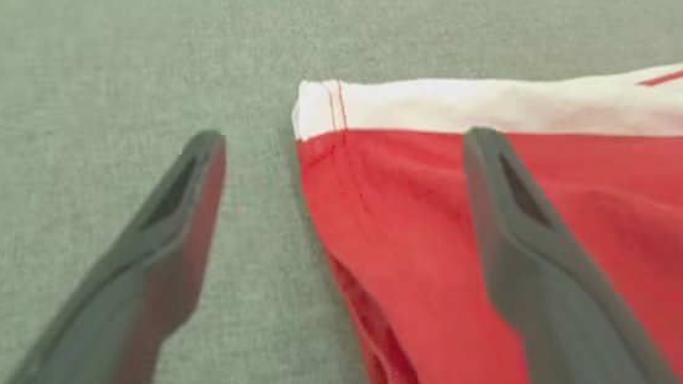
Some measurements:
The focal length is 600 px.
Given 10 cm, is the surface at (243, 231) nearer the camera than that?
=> nope
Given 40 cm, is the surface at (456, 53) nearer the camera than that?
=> yep
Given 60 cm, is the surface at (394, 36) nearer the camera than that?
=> yep
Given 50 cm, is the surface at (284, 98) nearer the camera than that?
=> yep
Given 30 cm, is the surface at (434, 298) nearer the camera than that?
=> yep
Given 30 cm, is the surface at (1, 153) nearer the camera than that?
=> yep
